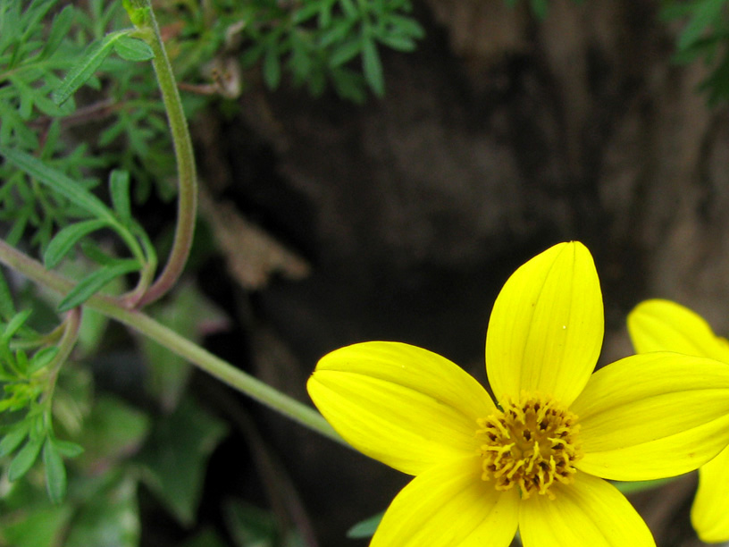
Is the yellow petal at pixel (x=399, y=402) more than 2 centimetres wide, edge to edge?

no

